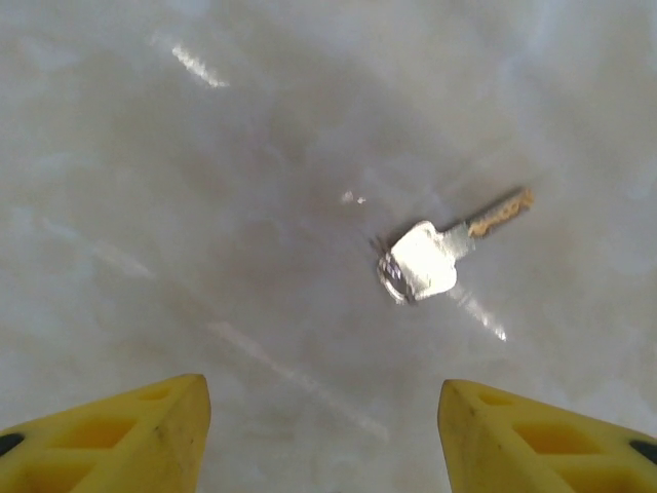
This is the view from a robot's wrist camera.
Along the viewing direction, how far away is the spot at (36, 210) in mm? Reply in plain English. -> The scene depth at the spot at (36, 210) is 107 millimetres.
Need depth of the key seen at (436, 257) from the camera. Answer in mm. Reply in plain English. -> The distance between the lens and the key seen at (436, 257) is 125 millimetres.
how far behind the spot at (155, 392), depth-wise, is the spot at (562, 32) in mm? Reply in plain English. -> The difference in camera distance, the spot at (562, 32) minus the spot at (155, 392), is 29 millimetres.
